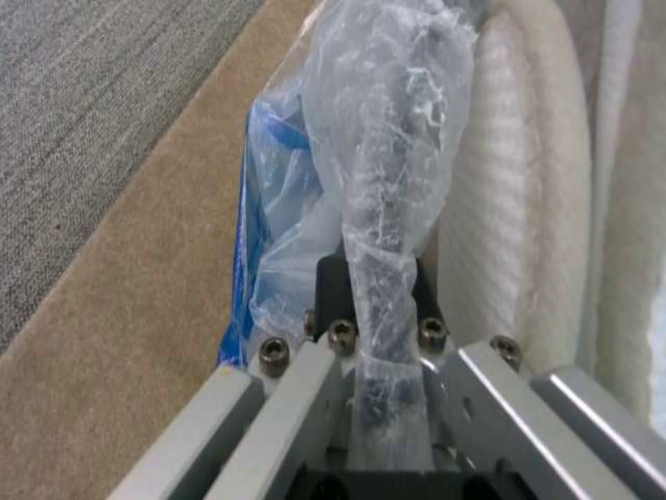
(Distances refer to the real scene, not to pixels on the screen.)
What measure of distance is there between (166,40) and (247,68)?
124 mm

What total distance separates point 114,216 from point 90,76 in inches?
7.03

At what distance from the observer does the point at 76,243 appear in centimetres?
37.1

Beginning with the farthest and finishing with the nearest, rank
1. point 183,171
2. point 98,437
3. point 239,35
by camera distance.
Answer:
point 239,35 → point 183,171 → point 98,437

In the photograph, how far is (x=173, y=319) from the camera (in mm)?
360

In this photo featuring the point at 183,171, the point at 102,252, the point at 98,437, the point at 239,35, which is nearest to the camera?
the point at 98,437

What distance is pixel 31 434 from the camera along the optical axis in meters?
0.298

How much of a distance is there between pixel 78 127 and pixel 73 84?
58mm

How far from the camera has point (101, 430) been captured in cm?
31.0

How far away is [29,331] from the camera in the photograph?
0.327 metres

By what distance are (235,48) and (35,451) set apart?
45.5 cm

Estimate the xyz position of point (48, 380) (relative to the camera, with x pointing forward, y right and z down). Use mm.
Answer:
(316, -269, 91)

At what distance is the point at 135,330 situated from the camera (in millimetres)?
349

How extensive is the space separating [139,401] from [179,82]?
333 millimetres

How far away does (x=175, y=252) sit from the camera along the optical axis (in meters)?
0.389

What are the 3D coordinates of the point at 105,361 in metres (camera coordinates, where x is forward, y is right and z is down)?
(0.332, -0.225, 0.081)

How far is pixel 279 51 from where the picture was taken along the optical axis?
0.549 metres

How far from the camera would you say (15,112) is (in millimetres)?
412

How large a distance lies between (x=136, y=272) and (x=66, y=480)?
15.5cm

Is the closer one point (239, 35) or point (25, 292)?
point (25, 292)

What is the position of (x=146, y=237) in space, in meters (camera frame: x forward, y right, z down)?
(0.387, -0.214, -0.013)

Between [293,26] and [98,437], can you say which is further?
[293,26]

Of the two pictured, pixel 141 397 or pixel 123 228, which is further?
pixel 123 228
